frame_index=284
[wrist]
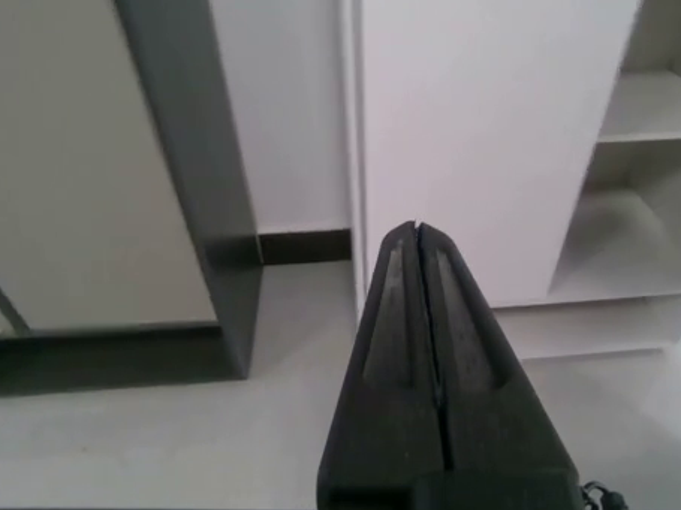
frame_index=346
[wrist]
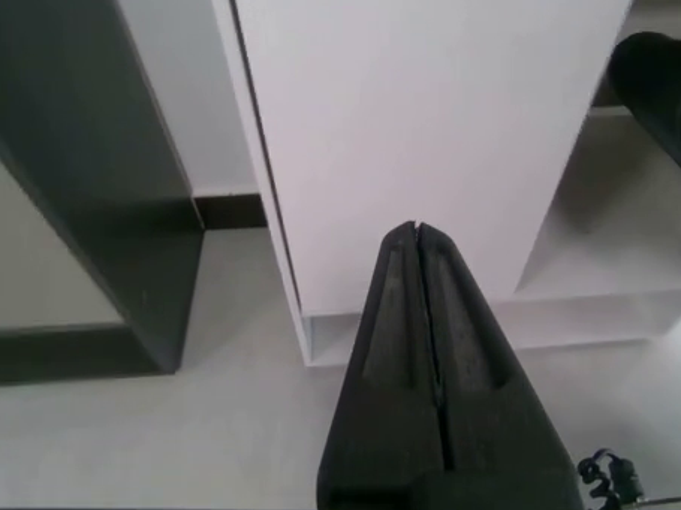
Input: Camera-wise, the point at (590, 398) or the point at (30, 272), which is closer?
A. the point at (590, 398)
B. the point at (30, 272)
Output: B.
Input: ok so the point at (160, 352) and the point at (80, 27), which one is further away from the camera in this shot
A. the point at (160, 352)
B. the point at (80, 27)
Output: A.
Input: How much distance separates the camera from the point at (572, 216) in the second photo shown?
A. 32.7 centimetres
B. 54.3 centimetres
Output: B.
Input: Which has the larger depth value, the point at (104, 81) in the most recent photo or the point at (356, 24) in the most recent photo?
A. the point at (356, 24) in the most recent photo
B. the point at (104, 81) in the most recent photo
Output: B.
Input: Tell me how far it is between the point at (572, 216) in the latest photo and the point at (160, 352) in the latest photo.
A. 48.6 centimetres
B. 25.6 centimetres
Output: A.
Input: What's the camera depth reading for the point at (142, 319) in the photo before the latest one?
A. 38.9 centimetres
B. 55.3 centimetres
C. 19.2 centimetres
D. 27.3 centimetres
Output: B.
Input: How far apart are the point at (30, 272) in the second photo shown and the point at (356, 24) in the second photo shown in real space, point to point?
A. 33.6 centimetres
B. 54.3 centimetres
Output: A.
